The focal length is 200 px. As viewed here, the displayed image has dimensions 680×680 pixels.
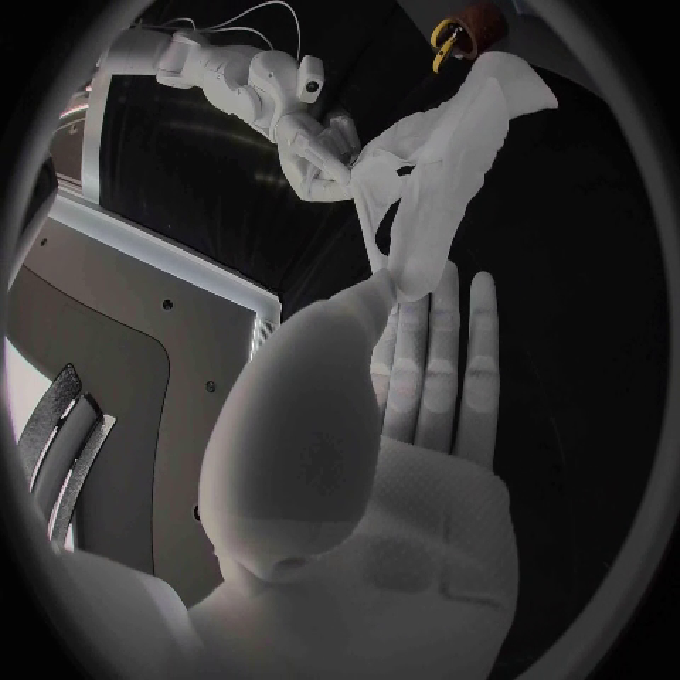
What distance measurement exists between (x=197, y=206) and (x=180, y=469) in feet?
4.317

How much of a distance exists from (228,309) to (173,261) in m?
0.558

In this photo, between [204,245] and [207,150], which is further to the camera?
[204,245]

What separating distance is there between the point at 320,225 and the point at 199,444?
4.264ft

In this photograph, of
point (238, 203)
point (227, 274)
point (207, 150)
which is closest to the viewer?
point (207, 150)

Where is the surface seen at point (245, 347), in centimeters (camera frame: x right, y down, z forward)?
(-68.0, 3.7, 126.2)

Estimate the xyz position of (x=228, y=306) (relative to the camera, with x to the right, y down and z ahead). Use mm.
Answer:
(-834, -203, 1269)

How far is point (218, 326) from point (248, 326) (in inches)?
8.73

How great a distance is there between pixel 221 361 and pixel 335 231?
974 millimetres

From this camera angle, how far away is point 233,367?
1.153 m

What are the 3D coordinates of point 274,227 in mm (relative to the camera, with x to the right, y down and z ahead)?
(-460, -612, 1168)

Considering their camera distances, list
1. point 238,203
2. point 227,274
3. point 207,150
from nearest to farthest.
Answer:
point 207,150, point 238,203, point 227,274

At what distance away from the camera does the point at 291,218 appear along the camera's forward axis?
1135 mm

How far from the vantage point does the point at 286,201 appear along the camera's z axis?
3.443 feet

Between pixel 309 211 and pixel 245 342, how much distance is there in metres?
0.831

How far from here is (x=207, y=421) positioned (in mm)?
934

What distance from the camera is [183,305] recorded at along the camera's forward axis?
1.043 metres

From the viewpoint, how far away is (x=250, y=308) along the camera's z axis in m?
1.384

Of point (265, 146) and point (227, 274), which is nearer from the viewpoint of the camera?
point (265, 146)

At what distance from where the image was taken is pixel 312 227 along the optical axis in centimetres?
118.6

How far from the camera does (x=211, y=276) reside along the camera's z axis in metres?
1.247

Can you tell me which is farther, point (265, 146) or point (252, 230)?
point (252, 230)

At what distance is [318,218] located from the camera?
1.144 m
